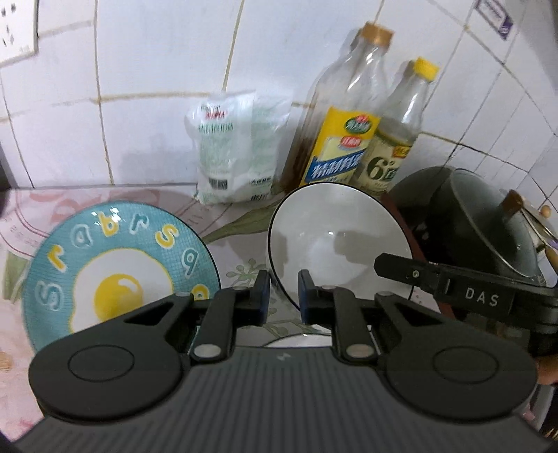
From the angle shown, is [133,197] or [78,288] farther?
[133,197]

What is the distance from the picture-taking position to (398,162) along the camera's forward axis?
13.23 inches

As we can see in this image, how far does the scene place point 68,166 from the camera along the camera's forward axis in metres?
0.268

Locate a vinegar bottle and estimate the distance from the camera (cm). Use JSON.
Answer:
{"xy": [394, 139], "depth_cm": 31.3}

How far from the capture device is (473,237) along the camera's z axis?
0.981 feet

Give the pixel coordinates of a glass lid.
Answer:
(488, 223)

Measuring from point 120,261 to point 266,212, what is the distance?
196 millimetres

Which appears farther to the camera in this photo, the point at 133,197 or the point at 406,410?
the point at 133,197

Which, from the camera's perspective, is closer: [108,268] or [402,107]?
[108,268]

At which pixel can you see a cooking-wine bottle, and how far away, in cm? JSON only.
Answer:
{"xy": [342, 132], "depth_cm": 27.7}

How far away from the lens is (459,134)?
0.413 metres

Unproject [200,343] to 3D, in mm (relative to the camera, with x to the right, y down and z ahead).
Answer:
(-22, 35, 63)

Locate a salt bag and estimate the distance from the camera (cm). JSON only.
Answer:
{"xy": [237, 149], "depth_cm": 28.8}

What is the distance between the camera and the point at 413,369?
0.048m

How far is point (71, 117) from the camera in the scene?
0.222 m

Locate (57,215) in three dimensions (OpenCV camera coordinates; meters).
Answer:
(-0.298, 0.000, 0.251)

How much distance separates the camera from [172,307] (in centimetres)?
8.5

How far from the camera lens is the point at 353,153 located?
0.307 meters

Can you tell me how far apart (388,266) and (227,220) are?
20.8cm

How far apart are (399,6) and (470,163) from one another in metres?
0.442

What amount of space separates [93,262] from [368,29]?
1.227 ft
